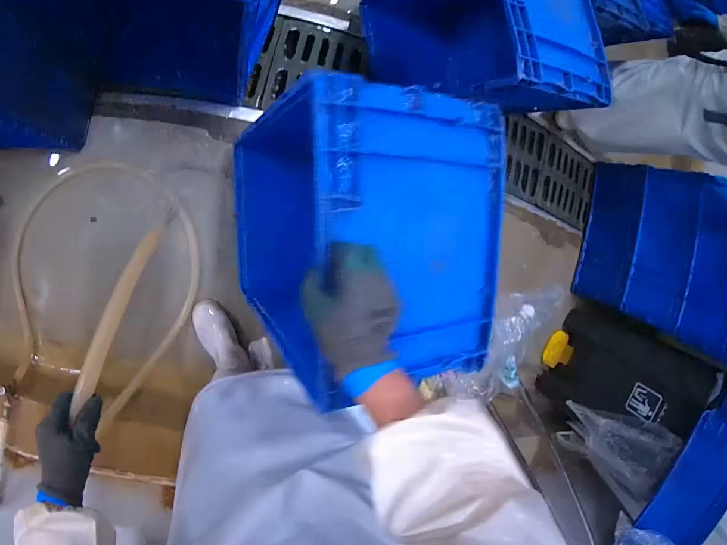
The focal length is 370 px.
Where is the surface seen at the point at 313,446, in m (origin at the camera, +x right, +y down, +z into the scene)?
(-0.073, 0.273, 0.527)

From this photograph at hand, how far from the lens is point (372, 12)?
862 mm

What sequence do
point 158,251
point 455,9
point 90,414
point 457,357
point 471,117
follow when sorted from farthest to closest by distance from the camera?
1. point 455,9
2. point 158,251
3. point 457,357
4. point 471,117
5. point 90,414

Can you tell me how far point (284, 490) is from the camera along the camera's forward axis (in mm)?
443

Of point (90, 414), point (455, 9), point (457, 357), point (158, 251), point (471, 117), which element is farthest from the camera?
point (455, 9)

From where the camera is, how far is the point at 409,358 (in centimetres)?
45.4

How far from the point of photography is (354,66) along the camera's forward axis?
93.5cm

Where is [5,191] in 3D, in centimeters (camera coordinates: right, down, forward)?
(-96.4, -26.5, 62.4)

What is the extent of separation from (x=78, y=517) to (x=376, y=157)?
47.7 centimetres

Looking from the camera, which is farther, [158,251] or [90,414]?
[158,251]

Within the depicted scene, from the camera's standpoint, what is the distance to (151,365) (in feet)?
2.628

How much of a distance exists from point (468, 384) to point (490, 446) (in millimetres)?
901

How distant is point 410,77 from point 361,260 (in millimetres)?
948

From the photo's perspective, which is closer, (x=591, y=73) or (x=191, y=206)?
(x=591, y=73)

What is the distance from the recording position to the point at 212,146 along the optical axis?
829mm

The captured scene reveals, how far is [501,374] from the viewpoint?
1122 mm

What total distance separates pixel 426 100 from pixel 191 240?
703 mm

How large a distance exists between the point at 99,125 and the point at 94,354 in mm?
731

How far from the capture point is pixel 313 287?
0.360 m

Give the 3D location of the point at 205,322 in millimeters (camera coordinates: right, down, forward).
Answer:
(-405, 127, 875)

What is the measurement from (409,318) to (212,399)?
0.422 m

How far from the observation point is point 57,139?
0.659m
